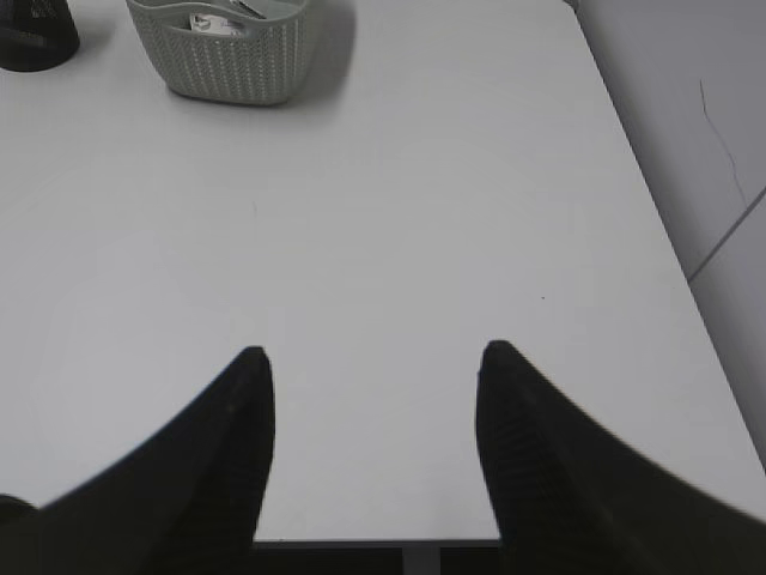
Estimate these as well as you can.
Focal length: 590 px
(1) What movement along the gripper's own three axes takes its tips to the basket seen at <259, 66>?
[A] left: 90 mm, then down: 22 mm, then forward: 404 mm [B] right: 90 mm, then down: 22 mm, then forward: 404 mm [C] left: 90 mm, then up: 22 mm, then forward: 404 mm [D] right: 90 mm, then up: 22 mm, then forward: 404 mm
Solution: C
